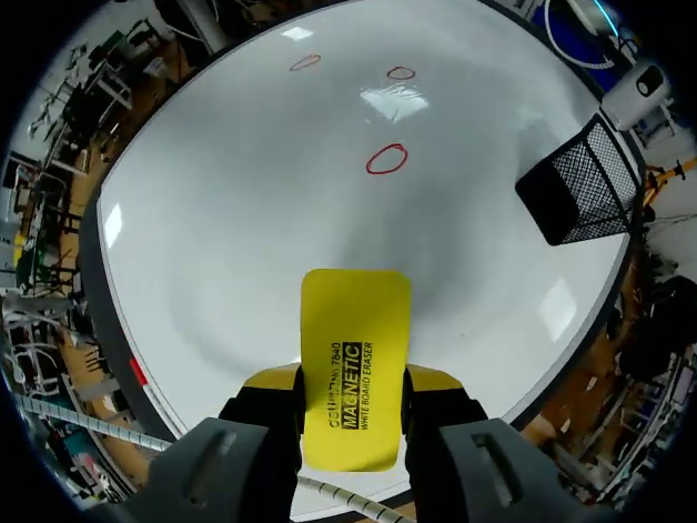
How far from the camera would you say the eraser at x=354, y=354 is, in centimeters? 9.0 cm
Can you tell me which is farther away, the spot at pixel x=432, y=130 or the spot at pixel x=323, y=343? The spot at pixel x=432, y=130
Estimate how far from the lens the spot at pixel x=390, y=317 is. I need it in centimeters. 9.2 cm
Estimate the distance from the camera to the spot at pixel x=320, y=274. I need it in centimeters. 9.7 cm
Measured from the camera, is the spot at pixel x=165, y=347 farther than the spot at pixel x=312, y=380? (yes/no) Yes
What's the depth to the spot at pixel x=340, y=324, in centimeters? 9.2 cm
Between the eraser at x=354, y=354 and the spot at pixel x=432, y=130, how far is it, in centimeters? 19.2 cm
